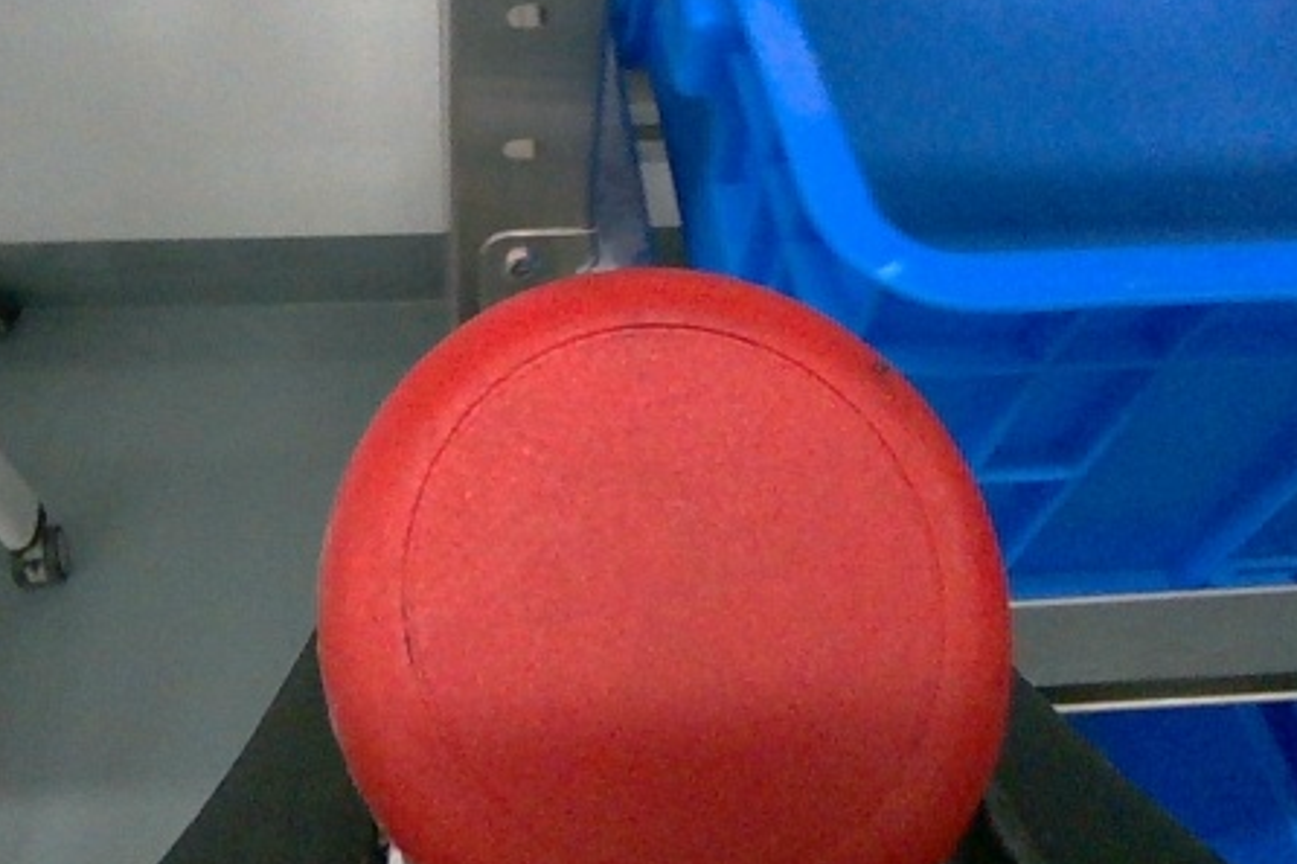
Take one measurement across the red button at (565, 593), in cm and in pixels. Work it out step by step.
Real size ≈ 3.7 cm
Opposite edges: (321, 593), (1007, 593)
Apparent size = 1007 − 321 = 686 px
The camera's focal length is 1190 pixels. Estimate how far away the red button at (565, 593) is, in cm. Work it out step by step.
Distance from the camera = focal length × real size / apparent size = 1190 × 3.7 / 686 = 6.4 cm
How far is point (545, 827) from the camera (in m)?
0.058
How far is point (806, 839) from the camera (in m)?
0.058
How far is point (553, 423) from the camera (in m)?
0.064
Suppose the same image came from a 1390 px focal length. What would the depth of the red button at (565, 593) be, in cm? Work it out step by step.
Distance from the camera = focal length × real size / apparent size = 1390 × 3.7 / 686 = 7.5 cm
